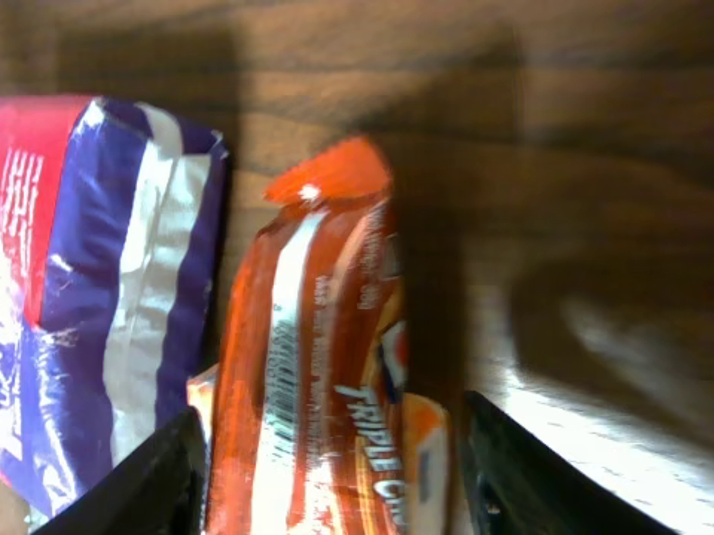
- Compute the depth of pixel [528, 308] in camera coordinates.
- 104 mm
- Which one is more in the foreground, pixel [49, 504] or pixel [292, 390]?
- Pixel [292, 390]
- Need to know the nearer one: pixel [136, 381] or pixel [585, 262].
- Pixel [585, 262]
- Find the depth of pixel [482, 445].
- 83 mm
